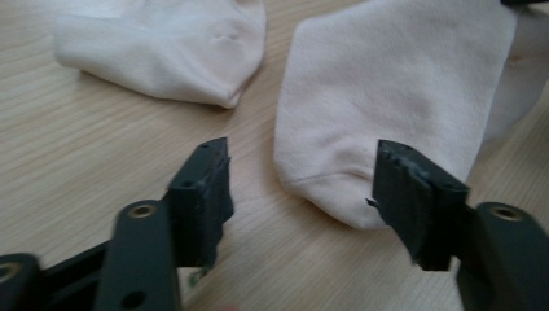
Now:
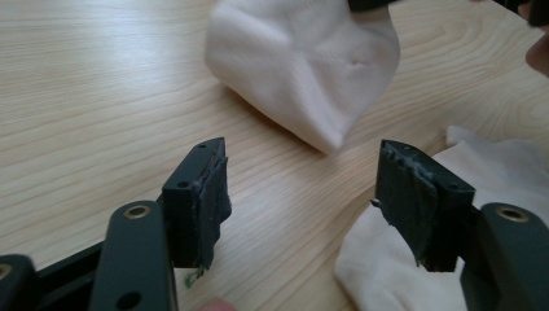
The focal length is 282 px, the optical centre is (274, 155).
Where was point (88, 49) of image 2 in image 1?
out of view
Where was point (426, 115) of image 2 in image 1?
hidden
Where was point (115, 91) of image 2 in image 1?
out of view
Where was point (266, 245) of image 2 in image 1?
[104, 197]
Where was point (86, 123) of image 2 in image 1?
out of view
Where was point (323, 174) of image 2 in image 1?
[188, 118]
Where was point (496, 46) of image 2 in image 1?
out of view
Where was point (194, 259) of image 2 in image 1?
on the gripper
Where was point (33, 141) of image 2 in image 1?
out of view
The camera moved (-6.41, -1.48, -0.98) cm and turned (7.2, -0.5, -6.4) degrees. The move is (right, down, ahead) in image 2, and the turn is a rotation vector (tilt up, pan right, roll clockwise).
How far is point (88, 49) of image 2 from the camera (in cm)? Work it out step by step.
Match in image 1: out of view, so can't triangulate
Depth by eye ≈ 16.2 cm
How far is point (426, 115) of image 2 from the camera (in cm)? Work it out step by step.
Match in image 1: hidden, so can't triangulate
Depth by eye ≈ 19.9 cm
